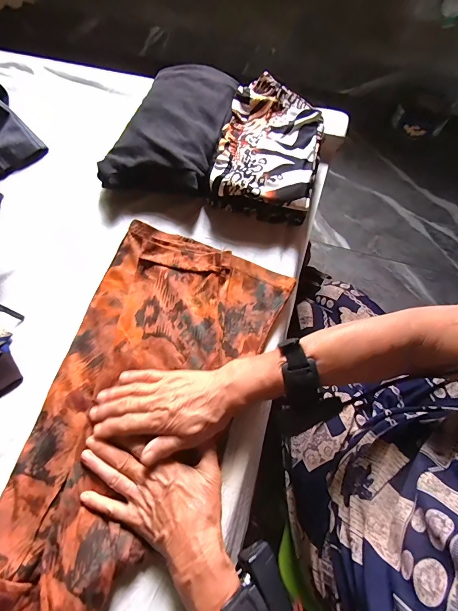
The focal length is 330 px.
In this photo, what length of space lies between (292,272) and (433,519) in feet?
1.05

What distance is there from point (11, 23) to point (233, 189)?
6.325 feet

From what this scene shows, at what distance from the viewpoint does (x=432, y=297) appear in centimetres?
106.3

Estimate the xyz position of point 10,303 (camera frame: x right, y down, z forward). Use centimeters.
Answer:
(-30.3, -0.2, 45.7)

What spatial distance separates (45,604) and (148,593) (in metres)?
0.09

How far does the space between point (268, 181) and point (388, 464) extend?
1.268ft

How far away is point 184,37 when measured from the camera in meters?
1.59

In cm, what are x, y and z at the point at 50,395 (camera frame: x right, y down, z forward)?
(-20.8, 10.5, 38.5)

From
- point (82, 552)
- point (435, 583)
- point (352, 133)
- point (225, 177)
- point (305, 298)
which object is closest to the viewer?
point (435, 583)

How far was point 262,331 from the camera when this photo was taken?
429mm

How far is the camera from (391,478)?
34.5 centimetres

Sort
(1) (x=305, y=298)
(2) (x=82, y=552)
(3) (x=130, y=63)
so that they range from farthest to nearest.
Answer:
1. (3) (x=130, y=63)
2. (1) (x=305, y=298)
3. (2) (x=82, y=552)

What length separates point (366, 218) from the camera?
4.161 ft

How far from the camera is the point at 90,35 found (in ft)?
5.69

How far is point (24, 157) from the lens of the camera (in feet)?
1.83

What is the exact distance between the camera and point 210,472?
346 mm

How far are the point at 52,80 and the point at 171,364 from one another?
66.1 centimetres

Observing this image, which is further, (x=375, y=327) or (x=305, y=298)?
(x=305, y=298)

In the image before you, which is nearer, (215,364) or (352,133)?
(215,364)

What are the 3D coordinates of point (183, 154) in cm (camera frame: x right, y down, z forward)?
(-6.7, -22.2, 48.4)

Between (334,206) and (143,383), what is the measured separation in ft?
3.65

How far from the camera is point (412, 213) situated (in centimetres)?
128.2

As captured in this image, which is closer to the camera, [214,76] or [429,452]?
[429,452]
